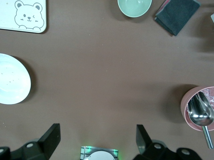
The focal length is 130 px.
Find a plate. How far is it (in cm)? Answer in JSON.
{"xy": [11, 80], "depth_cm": 57.4}
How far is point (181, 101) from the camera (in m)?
0.568
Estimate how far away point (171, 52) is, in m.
0.545
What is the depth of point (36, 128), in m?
0.644
